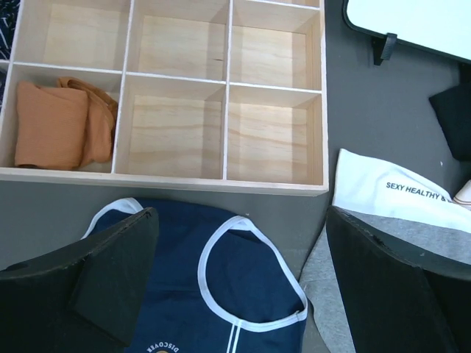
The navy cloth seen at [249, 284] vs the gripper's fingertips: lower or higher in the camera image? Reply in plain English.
In the camera image, the navy cloth seen at [249, 284] appears lower than the gripper's fingertips.
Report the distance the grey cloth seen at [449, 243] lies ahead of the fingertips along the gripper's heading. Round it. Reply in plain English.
Something like 0.09 metres.
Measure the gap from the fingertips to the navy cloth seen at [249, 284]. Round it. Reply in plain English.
0.20 metres in a straight line.
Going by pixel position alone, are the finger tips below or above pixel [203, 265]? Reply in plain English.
The finger tips appear above pixel [203, 265] in the 2D image.
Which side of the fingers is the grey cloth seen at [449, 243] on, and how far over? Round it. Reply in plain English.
It comes to 0.27 metres to the right.
